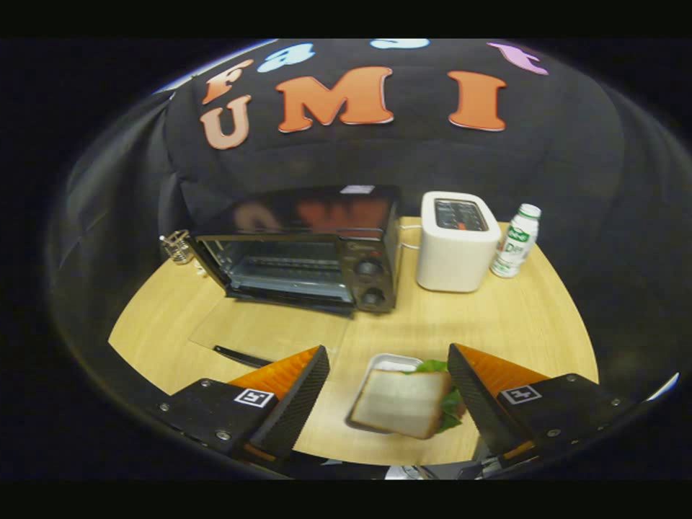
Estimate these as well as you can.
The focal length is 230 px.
Describe what this picture shows.
A wide-angle view from a gripper shows a sandwich on a small tray on a wooden table, with a black toaster oven, a white appliance and a bottle behind it, and colourful letters on a dark backdrop.

Is the picture sharp or blurry? Answer in one word.
Blurry

Tell me how far into the scene the surface at (433,145) sits, measured from the camera. No need to be exact. Answer in a sentence.
From the lens, the surface at (433,145) is about 476 mm away.

Is there a bottle with a green cap on the table?
Yes, a white bottle with a green cap is standing on the table.

Gripper force: 2.7 N; wrist temperature: 31 °C
What is the gripper force reading?
2.7 N

checking depth order, the small metal tray at (391,360) or the surface at (398,109) nearer the camera? Answer in a sentence.
Looking at the small metal tray at (391,360) and the surface at (398,109), the camera sits closer to the small metal tray at (391,360).

